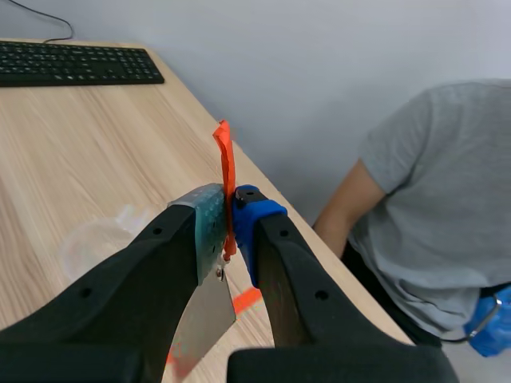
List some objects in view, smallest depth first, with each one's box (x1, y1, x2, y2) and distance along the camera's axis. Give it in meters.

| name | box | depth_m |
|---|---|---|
| clear plastic lid | [59, 205, 156, 282] | 0.346 |
| black keyboard | [0, 41, 164, 87] | 0.543 |

